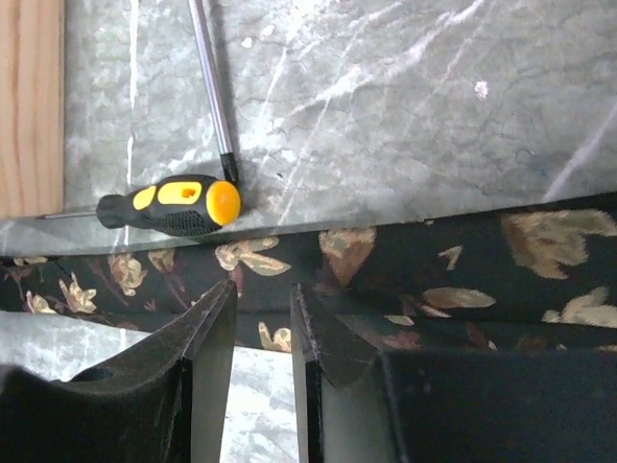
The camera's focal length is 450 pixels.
Give the depth of point column 354, row 147 relative to the camera. Answer in mm.
=> Around 165 mm.
From this vantage point, how far off is point column 376, row 261 (mm)?
=> Around 156 mm.
Need depth of point column 174, row 33 from the camera. Answer in mm.
=> Around 201 mm.
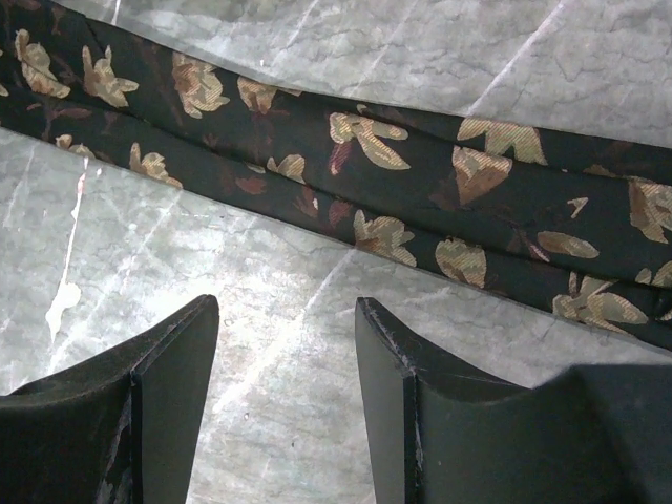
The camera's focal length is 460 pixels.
Give the depth of point column 295, row 445 relative to the camera. Answer in mm.
=> Around 202 mm.
From this vantage point, how far off is point column 642, row 288 (mm)?
=> Around 160 mm.
Need depth of point column 71, row 140 from the camera. Answer in mm.
=> Around 204 mm.
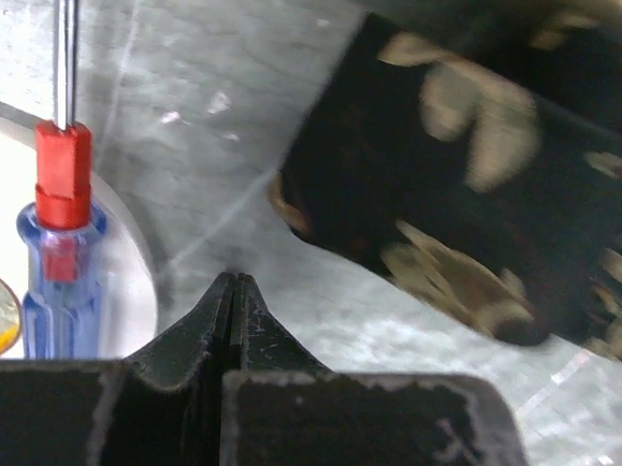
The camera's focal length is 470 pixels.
Give the depth of point column 206, row 350 relative to the camera. Answer in mm.
=> Around 83 mm.
From this vantage point, how far off is point column 56, row 180 (mm)?
=> Around 95 mm.
Need depth of point column 89, row 344 from the camera. Answer in mm.
=> Around 128 mm.
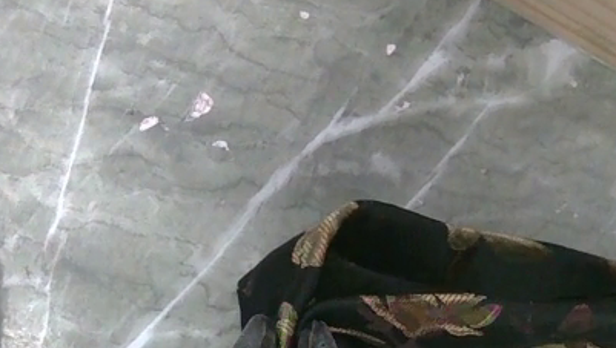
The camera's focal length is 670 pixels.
Give the depth of point column 257, row 52 relative to the camera. Answer in mm.
=> Around 164 mm.
From this vantage point, how far off is point column 612, row 103 (mm)?
=> Around 184 mm.
Need depth of point column 536, row 308 from the camera. Answer in mm.
=> Around 176 mm.
